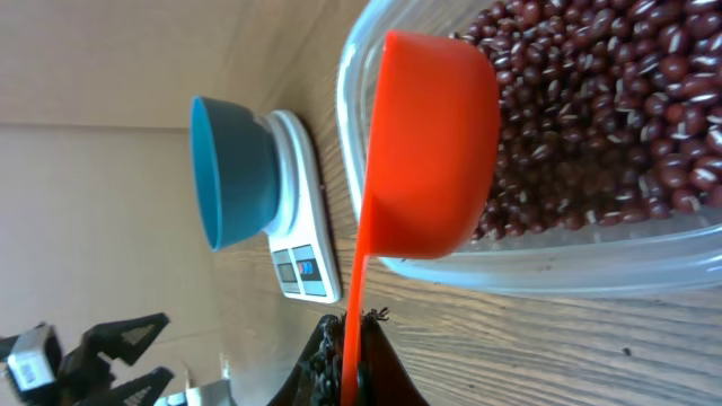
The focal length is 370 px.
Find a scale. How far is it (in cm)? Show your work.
Location: (297, 230)
Edge pixels: (273, 112), (311, 300)
Apparent size = sqrt((311 - 273)**2 + (300 - 112)**2) = 192 px
Real size ~ 20.9 cm
Depth = focal length * real size / apparent size = 370 * 20.9 / 192 = 40.3 cm
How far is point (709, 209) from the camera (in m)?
0.096
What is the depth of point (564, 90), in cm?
13.0
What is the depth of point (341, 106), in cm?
17.8
